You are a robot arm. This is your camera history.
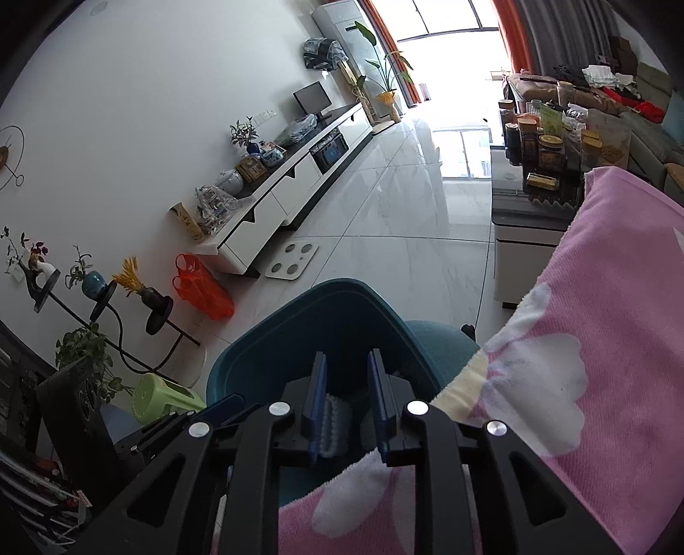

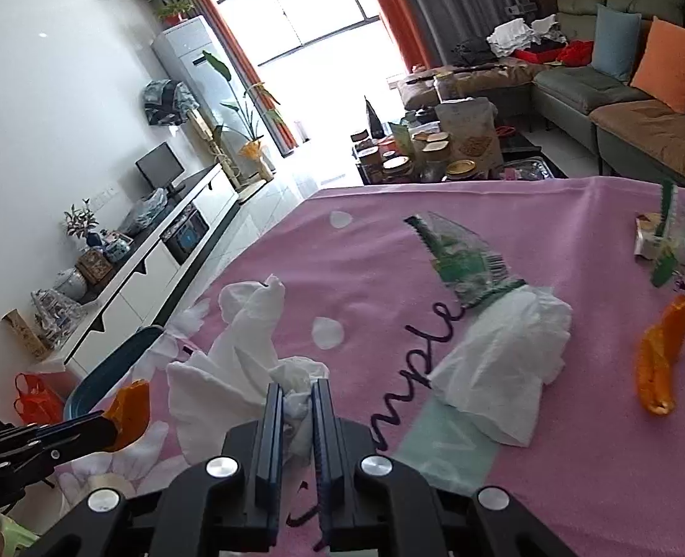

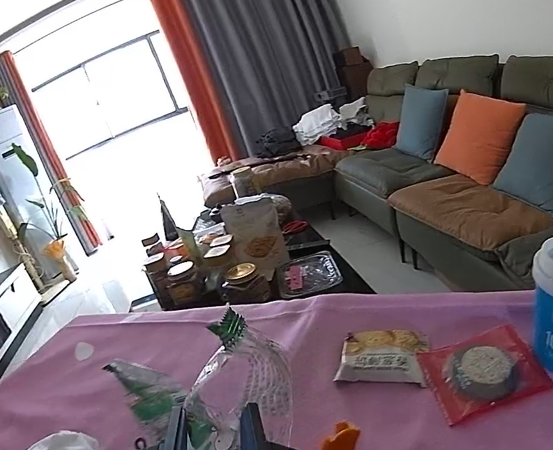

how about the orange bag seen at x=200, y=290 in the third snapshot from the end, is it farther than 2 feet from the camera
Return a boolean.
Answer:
True
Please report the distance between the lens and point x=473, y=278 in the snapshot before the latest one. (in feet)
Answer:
0.8
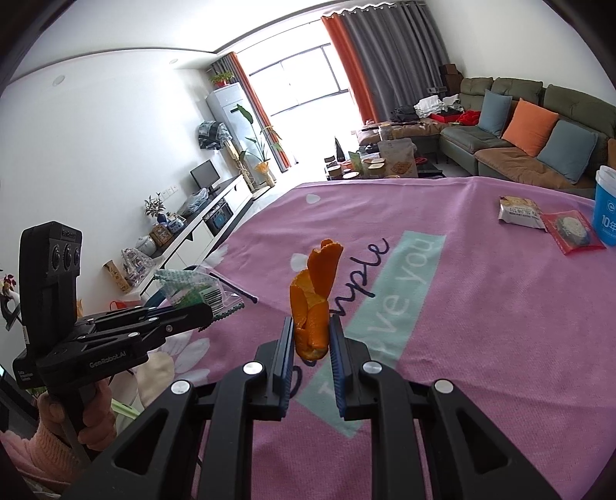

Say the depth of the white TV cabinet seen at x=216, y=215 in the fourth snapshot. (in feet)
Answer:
7.2
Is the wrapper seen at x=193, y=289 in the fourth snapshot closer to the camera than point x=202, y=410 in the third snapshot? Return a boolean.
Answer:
False
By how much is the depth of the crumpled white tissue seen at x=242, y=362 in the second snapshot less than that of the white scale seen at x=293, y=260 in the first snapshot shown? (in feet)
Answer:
4.3
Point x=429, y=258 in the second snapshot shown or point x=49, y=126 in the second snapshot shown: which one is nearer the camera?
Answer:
point x=429, y=258 in the second snapshot shown
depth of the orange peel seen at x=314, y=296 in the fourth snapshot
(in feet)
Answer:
0.4
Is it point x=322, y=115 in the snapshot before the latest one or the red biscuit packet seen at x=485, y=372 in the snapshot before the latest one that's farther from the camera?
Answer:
point x=322, y=115 in the snapshot before the latest one
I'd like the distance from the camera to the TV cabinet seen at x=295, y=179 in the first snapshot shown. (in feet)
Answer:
5.2
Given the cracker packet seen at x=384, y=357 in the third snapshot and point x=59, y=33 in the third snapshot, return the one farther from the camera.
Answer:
point x=59, y=33 in the third snapshot
